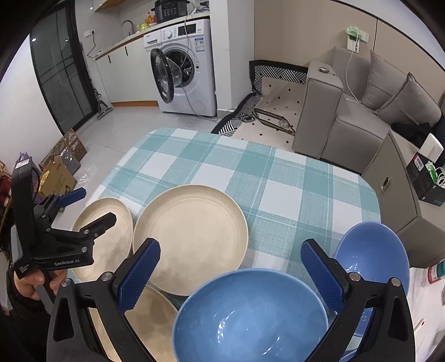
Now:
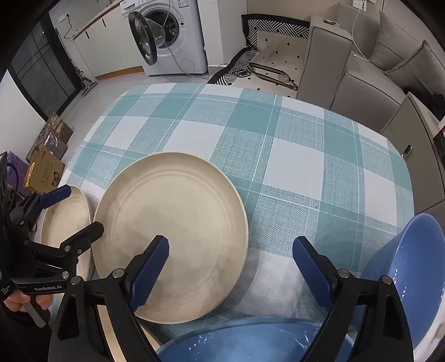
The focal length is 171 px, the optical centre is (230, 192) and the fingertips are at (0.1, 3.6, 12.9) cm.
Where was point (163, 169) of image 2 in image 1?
[192, 196]
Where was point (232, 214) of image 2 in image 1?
[238, 227]
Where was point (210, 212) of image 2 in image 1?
[224, 225]
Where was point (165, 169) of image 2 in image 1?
[193, 196]
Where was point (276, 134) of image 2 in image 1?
[269, 177]
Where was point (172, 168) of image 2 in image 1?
[198, 195]
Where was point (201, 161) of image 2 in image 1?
[219, 192]
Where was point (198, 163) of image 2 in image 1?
[217, 193]
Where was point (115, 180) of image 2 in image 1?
[154, 200]
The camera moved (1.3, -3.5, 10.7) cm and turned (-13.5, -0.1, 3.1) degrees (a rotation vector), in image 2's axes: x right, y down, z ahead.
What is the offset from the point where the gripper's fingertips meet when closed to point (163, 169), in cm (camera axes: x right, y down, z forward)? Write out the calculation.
Match in image 1: (192, 196)
Lens distortion: too large to triangulate
Estimated depth ~ 21.1 cm
Right of the camera ~ -8.8 cm
Down from the camera ~ -3.0 cm
Offset = (right, down, depth) - fingertips = (-8.8, -3.0, 21.1) - (0.1, 3.6, 12.9) = (-8.9, -6.6, 8.2) cm
Between the fingers? no
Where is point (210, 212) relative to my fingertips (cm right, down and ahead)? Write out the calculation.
Match in image 1: (224, 225)
Lens distortion: small
Corrected for the turn = (224, 225) rotated by (13.5, 0.1, -3.1) degrees = (225, 185)
Parallax in y = 185 - 212 = -27 px
Pixels from centre = 185 - 192 = -7 px
Depth = (focal length * move down - pixels from centre * move ahead) / parallax = (171 * (-3.5) - (-7) * 10.7) / (-27) = (-598.5 - (-74.9)) / (-27) = -523.6 / (-27) = 19.4 cm
Right of the camera = (x - centre x) * depth / focal length = (210 - 230) * 19.4 / 171 = -2.3 cm
Down from the camera = (y - centre y) * depth / focal length = (212 - 192) * 19.4 / 171 = 2.3 cm
Offset = (right, down, depth) - fingertips = (-2.3, 2.3, 19.4) - (0.1, 3.6, 12.9) = (-2.4, -1.3, 6.5) cm
Between the fingers? no
